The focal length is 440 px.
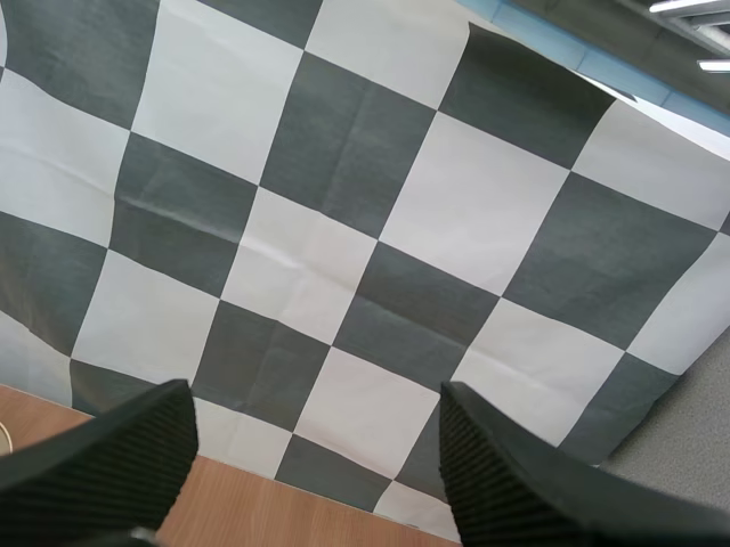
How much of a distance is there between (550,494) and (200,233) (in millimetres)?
536

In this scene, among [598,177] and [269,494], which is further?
[269,494]

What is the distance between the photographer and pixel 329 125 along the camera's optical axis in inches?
19.11

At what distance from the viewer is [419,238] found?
0.510 meters

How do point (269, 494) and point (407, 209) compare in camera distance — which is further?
point (269, 494)

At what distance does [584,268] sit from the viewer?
0.488 metres

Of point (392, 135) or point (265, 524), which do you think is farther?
point (265, 524)

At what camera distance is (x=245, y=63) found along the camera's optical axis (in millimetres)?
473

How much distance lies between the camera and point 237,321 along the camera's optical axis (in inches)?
22.64

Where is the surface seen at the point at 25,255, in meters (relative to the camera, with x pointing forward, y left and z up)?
(0.556, 0.435, 0.028)

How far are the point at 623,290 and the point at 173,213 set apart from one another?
0.529m

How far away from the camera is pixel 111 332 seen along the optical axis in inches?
22.96

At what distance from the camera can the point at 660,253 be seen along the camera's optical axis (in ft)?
1.560

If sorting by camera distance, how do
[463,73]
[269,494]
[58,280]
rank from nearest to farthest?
[463,73] → [58,280] → [269,494]

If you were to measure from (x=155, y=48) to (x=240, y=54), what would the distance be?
3.66 inches

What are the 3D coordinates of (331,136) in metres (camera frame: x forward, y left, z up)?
(0.489, 0.040, 0.157)

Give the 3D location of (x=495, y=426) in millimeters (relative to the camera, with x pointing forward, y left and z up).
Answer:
(87, -25, -29)

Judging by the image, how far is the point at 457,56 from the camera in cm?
45.0

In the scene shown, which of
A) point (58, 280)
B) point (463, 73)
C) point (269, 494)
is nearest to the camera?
point (463, 73)

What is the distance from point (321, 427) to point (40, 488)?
574 mm

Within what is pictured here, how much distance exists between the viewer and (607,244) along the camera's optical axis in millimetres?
478

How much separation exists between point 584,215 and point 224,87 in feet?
1.367

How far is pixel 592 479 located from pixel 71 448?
86 millimetres
